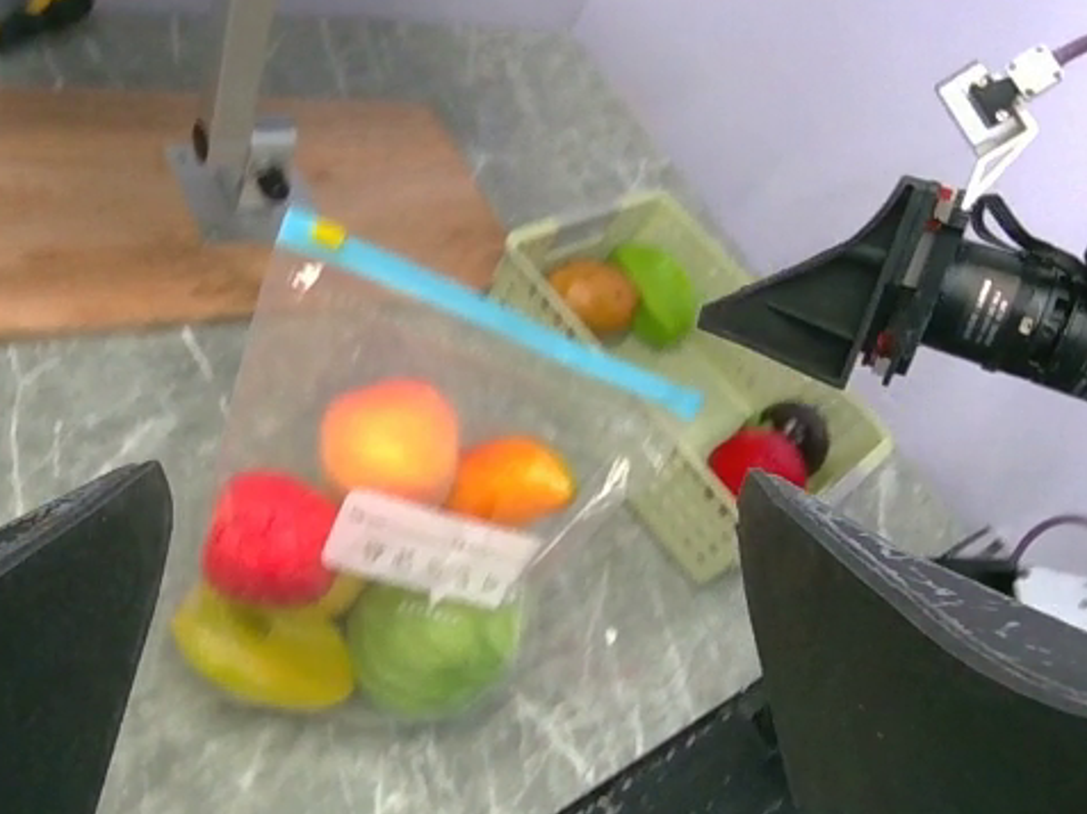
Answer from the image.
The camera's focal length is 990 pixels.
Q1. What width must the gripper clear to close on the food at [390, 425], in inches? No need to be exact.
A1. Approximately 3 inches

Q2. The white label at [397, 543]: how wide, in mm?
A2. Approximately 38 millimetres

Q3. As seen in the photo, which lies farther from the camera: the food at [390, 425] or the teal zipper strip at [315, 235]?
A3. The food

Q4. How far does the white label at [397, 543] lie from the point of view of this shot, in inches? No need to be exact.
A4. Approximately 18 inches

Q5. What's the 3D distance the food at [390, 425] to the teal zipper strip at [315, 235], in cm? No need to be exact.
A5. Approximately 11 centimetres

